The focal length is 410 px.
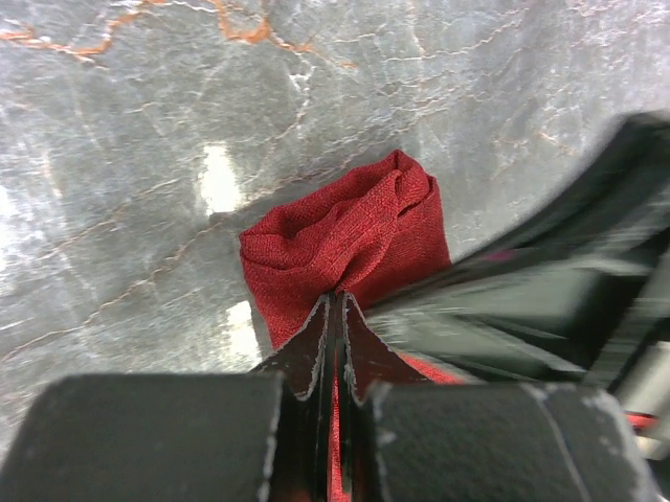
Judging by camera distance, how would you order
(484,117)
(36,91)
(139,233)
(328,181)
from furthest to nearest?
1. (484,117)
2. (328,181)
3. (139,233)
4. (36,91)

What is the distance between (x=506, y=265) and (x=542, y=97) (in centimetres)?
12.5

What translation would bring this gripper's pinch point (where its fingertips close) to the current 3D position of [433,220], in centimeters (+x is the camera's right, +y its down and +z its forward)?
(3.9, -3.2, 1.6)

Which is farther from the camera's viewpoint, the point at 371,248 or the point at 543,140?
the point at 543,140

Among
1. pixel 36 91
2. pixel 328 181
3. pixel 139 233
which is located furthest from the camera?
pixel 328 181

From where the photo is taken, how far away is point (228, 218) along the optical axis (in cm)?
14.3

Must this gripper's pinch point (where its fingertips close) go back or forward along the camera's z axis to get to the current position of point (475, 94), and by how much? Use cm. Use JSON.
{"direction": "forward", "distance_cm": 3.9}

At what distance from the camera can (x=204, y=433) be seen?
3.1cm

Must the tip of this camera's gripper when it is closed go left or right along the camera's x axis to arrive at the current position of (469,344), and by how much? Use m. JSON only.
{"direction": "right", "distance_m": 0.048}

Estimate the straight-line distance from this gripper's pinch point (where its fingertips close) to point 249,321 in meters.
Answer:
0.036

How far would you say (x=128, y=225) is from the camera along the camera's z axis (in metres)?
0.127

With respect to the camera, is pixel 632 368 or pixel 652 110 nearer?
pixel 632 368

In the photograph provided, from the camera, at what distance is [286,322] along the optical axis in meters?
0.151

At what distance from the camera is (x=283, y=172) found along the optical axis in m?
0.149

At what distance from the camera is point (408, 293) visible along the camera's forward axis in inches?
6.08

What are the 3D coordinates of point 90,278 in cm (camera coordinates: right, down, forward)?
(-7.7, 0.8, 12.5)

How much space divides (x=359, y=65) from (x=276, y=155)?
4.7cm

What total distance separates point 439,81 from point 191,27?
102 millimetres

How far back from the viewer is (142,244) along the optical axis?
13.0cm

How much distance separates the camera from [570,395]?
0.033 m

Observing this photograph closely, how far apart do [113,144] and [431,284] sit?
113 mm

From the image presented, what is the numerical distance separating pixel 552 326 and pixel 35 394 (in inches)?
6.57

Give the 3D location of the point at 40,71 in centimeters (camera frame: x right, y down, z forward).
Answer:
(-7.8, -4.7, 10.6)

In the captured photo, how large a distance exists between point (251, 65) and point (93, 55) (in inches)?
1.77

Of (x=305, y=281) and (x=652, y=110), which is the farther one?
(x=652, y=110)

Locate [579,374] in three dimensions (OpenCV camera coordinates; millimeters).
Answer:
(81, 42, 138)

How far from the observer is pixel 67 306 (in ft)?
0.406
